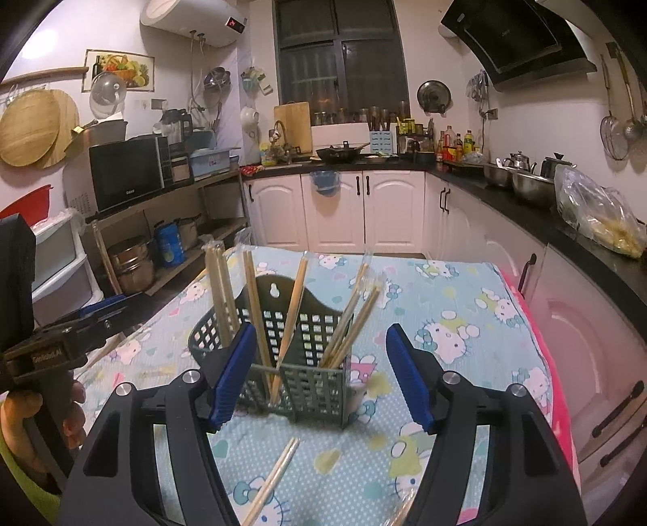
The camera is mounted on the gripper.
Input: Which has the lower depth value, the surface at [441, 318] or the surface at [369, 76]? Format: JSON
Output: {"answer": "surface at [441, 318]"}
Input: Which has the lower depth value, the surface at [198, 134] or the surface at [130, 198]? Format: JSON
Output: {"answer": "surface at [130, 198]"}
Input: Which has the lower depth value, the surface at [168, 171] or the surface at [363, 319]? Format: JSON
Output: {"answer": "surface at [363, 319]"}
